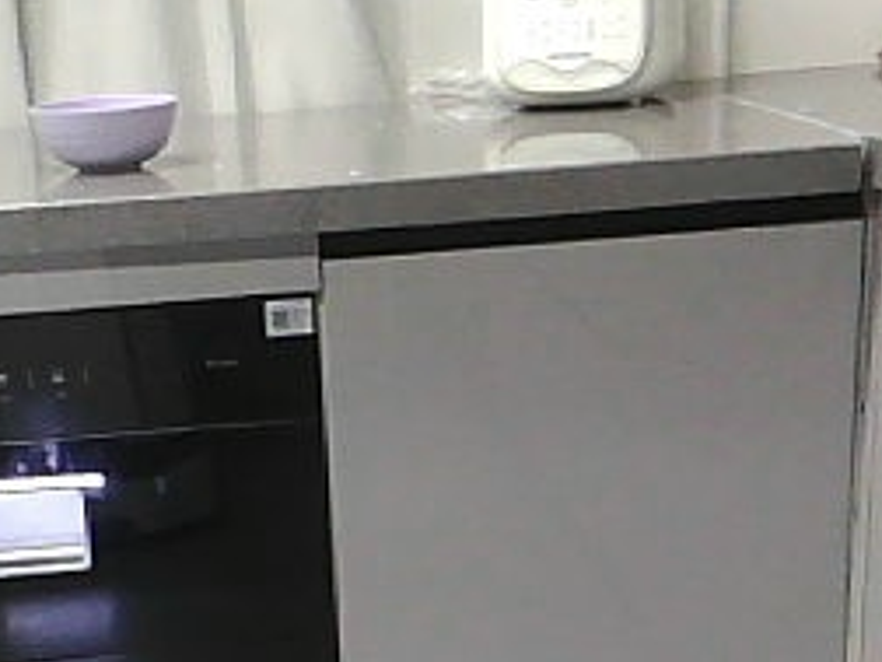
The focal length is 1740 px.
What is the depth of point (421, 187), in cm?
140.3
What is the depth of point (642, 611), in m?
1.563
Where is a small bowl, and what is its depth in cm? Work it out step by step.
Position in the image: (99, 131)
Edge pixels: (36, 133), (169, 133)
Size in pixels = 169 − 36 = 133 px
Real size ≈ 11.5 cm
Depth = focal length × real size ÷ size in pixels = 1740 × 11.5 ÷ 133 = 150.5 cm
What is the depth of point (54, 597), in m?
1.523
